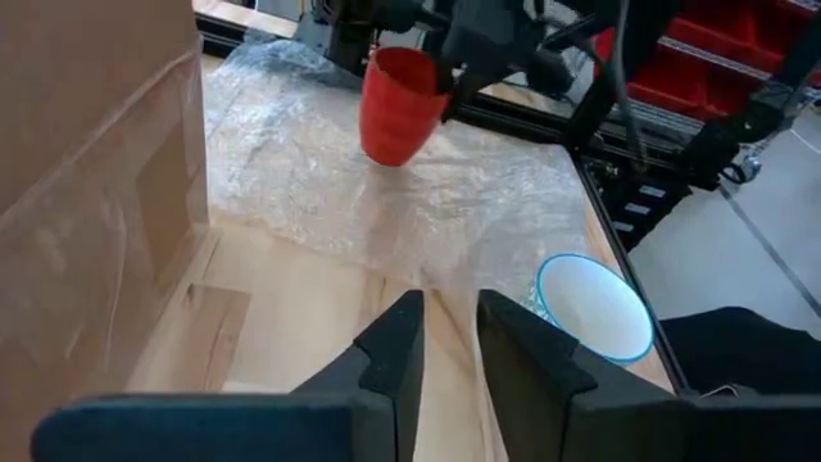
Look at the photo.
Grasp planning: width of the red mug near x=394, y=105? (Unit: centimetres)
7.9 centimetres
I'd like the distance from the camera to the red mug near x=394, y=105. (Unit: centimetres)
38.3 centimetres
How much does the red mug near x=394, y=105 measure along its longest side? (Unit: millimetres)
116 millimetres
